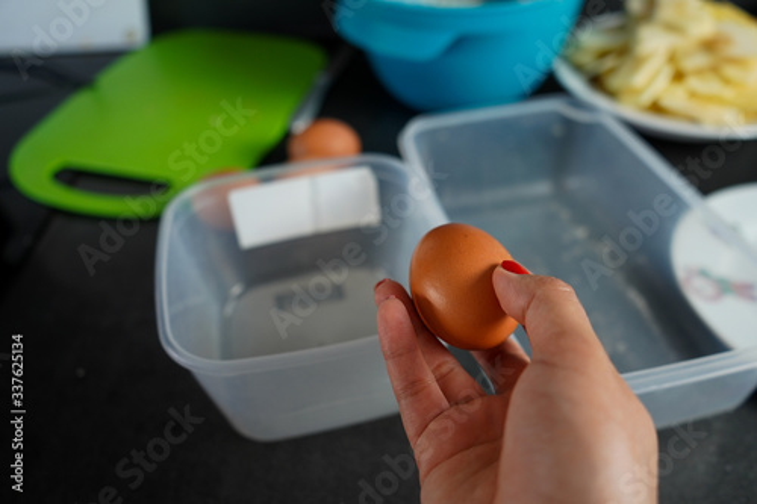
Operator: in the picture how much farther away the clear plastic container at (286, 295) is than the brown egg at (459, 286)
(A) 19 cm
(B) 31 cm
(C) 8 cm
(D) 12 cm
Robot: (D)
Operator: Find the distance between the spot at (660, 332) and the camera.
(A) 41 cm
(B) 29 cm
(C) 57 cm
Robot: (A)
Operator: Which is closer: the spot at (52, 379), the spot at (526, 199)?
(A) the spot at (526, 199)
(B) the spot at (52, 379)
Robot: (B)
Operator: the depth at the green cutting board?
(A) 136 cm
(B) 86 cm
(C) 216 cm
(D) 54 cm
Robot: (D)
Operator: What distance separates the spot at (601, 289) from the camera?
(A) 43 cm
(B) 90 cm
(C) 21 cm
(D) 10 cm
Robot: (A)
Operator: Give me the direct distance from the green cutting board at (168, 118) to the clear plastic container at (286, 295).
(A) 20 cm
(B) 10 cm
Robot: (A)
